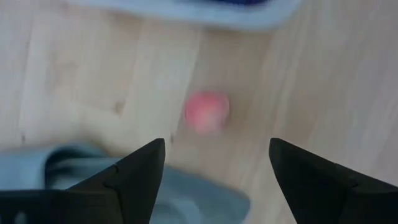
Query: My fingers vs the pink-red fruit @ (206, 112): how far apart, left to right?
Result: Close to 0.6 cm left.
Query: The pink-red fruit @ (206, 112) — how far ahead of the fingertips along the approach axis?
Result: 3.5 cm along the approach axis.
